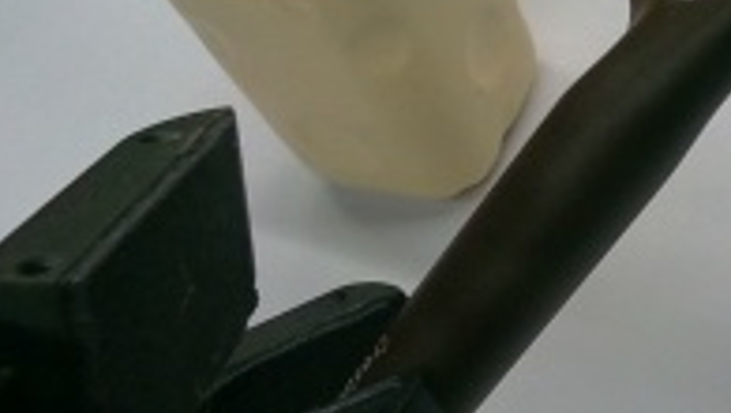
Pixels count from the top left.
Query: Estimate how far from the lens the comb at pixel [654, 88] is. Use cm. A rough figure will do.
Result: 10 centimetres
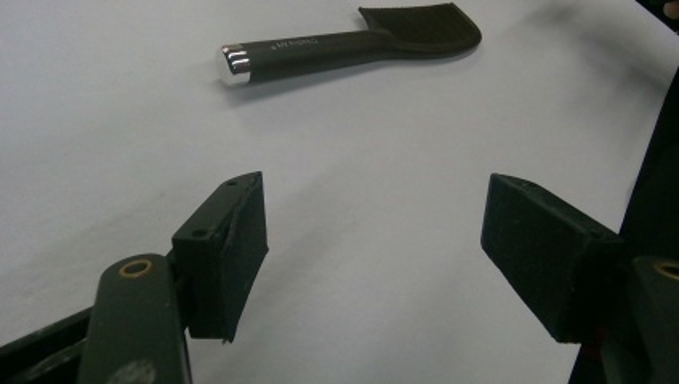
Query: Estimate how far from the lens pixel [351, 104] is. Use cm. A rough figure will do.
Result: 20 centimetres
